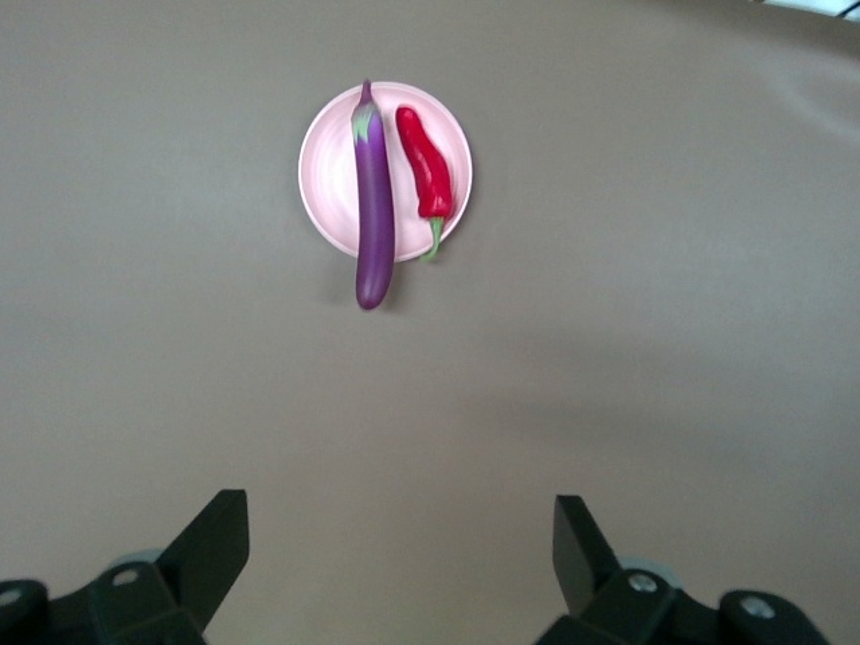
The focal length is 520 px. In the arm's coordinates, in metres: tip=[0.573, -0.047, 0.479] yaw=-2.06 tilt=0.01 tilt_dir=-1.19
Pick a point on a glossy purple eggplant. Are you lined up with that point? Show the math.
Glossy purple eggplant: pixel (374, 272)
Where the gripper would land: (423, 347)
Error right in the picture ≈ -0.050 m
Error up in the picture ≈ 0.091 m
Picture right, in the arm's axes = (cos(yaw), sin(yaw)) = (cos(-2.06), sin(-2.06)) = (-0.470, -0.883)
Picture up, in the arm's axes = (-sin(yaw), cos(yaw)) = (0.883, -0.470)
Move = error right × picture right + error up × picture up = -0.050 × (-0.470, -0.883) + 0.091 × (0.883, -0.470) = (0.104, 0.001) m
Goal = tip + move = (0.573, -0.047) + (0.104, 0.001) = (0.677, -0.046) m
Distance to move = √(0.104² + 0.001²) = 0.104 m
Lined up (within 0.02 m)? 0.104 ≥ 0.02, so no
